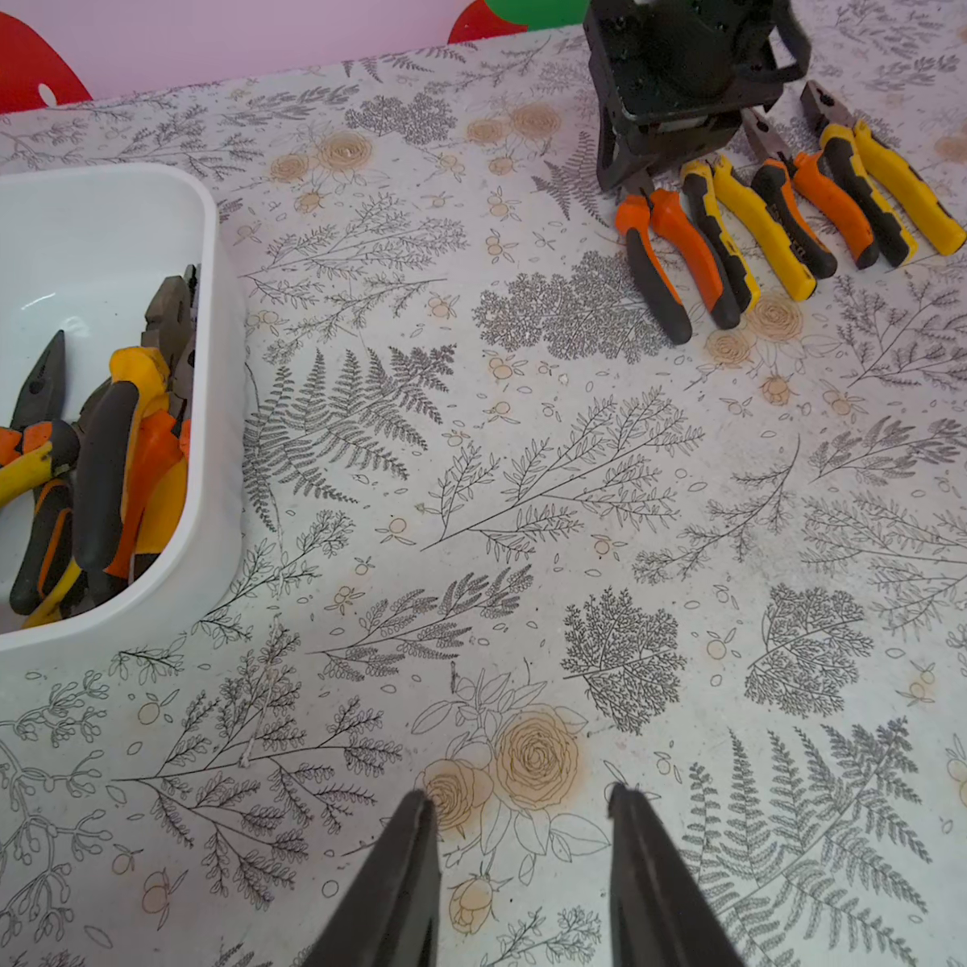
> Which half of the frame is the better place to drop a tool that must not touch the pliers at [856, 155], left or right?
left
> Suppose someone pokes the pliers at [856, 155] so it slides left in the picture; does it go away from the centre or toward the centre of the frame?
toward the centre
